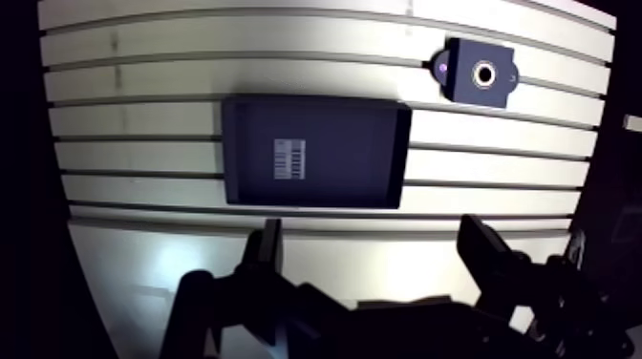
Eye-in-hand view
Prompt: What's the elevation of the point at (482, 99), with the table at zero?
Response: 2.6 centimeters

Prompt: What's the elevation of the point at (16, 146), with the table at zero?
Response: 3.4 centimeters

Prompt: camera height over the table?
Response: 41.5 centimeters

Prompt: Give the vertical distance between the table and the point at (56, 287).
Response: 4.7 centimeters

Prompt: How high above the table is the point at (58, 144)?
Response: 0.0 centimeters

